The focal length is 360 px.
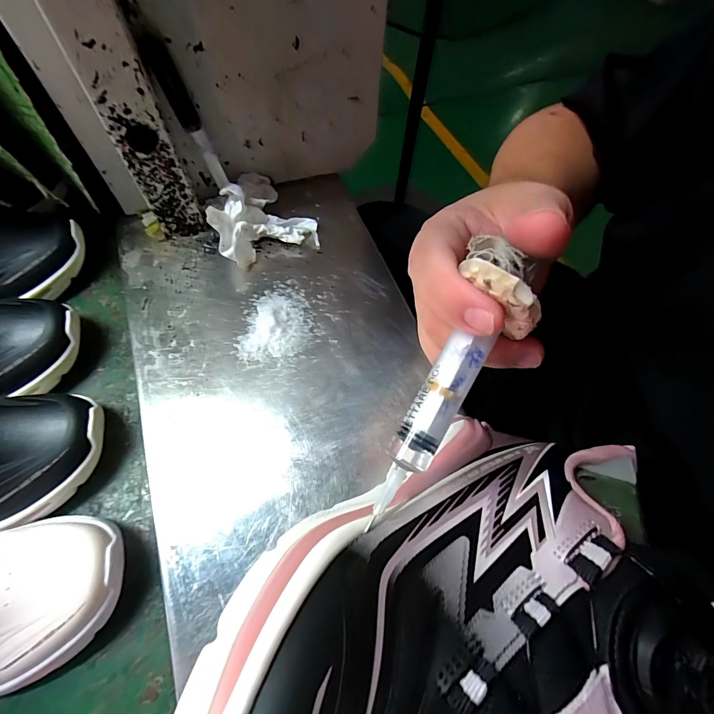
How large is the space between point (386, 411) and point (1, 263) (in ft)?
1.17

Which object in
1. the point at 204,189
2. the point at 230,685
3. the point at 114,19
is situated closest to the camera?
the point at 230,685

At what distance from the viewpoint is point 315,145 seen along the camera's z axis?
0.38 meters

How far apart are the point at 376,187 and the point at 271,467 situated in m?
1.61

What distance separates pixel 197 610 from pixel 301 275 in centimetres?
26.7

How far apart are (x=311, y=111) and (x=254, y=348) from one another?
9.16 inches

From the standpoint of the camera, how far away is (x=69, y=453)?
257 millimetres

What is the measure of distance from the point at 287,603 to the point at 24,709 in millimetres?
255

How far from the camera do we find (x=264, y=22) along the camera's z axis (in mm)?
272

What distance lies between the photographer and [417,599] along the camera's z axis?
0.12m

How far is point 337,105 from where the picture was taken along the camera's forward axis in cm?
34.9

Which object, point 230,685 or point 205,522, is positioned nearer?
point 230,685

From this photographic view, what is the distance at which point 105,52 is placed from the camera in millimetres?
229

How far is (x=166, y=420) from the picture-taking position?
279 mm

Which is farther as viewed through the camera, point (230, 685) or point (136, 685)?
point (136, 685)

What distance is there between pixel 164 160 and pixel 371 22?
0.680 feet

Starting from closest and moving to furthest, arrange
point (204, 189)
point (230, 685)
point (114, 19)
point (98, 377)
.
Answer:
point (230, 685) → point (114, 19) → point (98, 377) → point (204, 189)

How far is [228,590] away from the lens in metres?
0.23

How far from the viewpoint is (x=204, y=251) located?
35.3 cm

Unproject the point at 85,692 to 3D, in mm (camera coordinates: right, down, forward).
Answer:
(-169, 208, 227)

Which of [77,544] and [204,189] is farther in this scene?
[204,189]

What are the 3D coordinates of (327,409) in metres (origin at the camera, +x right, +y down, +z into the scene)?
(-0.023, 0.041, 0.286)

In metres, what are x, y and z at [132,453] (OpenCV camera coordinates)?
(-0.180, 0.077, 0.293)
